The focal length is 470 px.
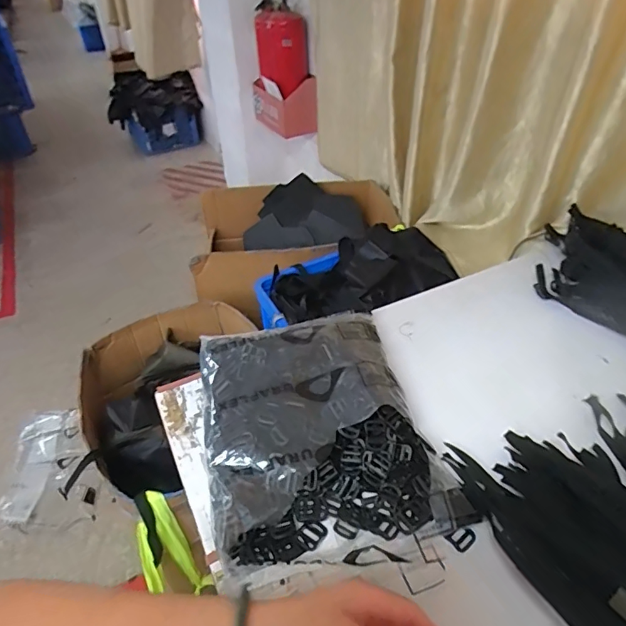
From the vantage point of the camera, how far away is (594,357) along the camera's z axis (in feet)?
2.275

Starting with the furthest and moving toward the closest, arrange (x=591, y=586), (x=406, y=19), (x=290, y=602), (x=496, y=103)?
(x=406, y=19)
(x=496, y=103)
(x=591, y=586)
(x=290, y=602)

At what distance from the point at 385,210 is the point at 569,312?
0.863 m

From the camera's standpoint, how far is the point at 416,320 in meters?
0.784

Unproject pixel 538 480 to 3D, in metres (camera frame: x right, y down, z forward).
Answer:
(0.247, 0.184, 0.520)

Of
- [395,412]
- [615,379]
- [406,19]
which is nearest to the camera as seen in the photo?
[395,412]

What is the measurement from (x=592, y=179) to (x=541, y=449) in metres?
0.612

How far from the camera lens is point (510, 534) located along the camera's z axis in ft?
1.615

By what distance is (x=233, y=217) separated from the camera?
1.560 meters

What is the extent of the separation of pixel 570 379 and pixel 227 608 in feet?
1.830

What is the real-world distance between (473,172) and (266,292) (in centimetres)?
54.8

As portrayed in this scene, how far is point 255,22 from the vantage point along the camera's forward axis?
173.2cm

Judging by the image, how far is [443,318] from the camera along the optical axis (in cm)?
79.1

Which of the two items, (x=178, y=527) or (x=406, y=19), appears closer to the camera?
(x=178, y=527)

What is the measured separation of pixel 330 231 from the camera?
156.2 cm

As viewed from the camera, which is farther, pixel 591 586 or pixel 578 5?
pixel 578 5

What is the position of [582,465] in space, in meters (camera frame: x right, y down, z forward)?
(0.294, 0.167, 0.518)

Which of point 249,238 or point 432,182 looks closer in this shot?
point 432,182

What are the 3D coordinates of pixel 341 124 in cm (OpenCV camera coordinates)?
(10.0, -66.1, 166.5)

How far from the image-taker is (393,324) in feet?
2.514

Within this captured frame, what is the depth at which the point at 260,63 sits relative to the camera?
1769 mm

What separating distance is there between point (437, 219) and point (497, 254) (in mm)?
182

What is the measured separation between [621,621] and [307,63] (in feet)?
5.894
